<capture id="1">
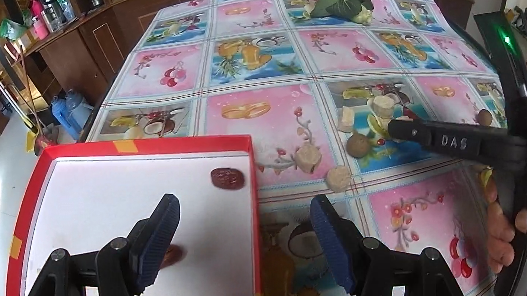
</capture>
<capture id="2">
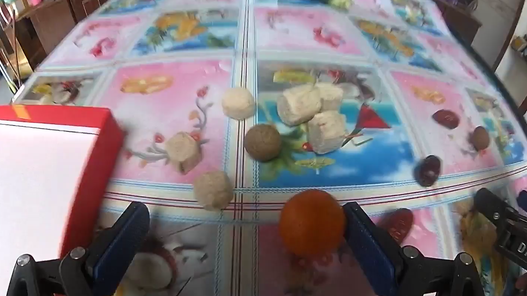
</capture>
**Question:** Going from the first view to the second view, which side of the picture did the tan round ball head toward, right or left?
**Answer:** Left

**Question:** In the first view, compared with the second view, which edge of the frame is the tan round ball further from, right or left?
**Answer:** Left

